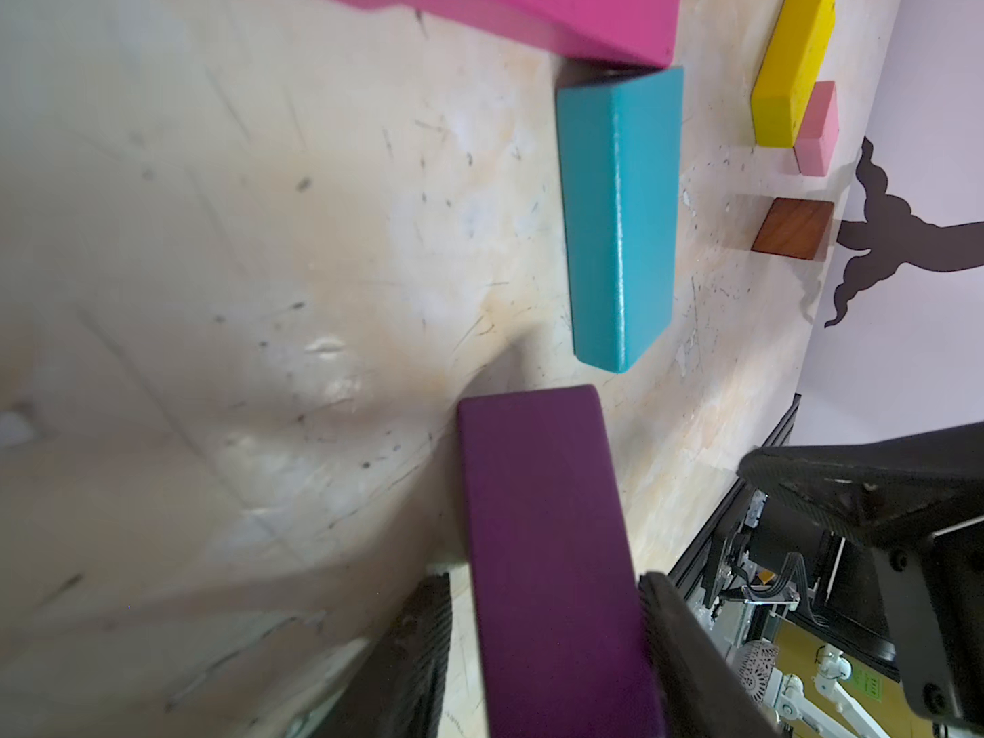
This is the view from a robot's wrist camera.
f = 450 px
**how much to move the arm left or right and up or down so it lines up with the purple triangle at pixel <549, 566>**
Right: 0.3 cm and up: 1.8 cm.

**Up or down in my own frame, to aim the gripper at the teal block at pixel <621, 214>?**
Up.

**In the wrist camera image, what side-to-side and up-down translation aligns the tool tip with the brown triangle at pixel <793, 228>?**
Right: 13.9 cm and up: 3.1 cm.

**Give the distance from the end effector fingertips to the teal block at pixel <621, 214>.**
7.8 cm.

